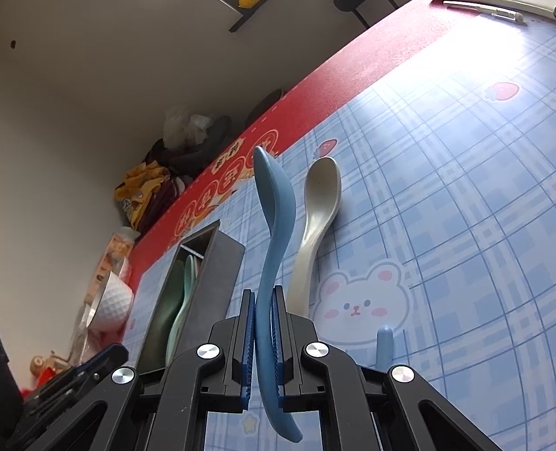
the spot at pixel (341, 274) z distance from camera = 6.7 inches
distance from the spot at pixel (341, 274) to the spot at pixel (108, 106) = 57.6 inches
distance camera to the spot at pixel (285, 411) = 2.5 inches
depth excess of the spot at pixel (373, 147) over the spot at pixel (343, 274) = 1.7 inches
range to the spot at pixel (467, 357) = 3.4 inches
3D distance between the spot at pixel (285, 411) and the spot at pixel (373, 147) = 8.0 inches
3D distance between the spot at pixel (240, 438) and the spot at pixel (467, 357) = 6.0 inches
